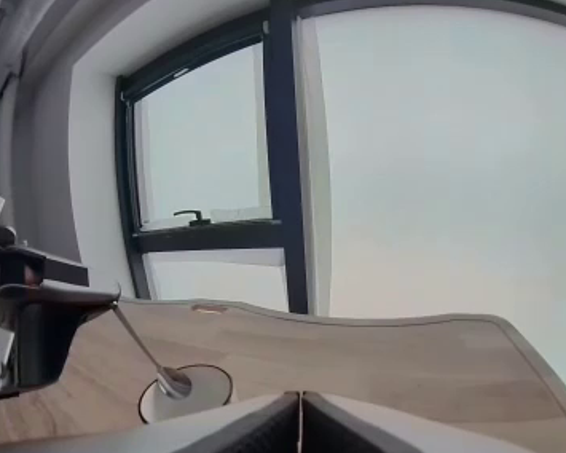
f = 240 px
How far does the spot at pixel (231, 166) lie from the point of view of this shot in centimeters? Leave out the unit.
100.3
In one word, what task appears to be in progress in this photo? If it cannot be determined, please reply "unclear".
Unclear
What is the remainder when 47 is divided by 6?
The remainder is 5.
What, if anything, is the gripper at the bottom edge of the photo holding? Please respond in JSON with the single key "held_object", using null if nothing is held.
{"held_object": null}
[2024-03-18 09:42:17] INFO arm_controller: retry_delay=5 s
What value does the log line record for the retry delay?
5 s
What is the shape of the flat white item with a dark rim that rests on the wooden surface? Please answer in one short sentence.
It is round.
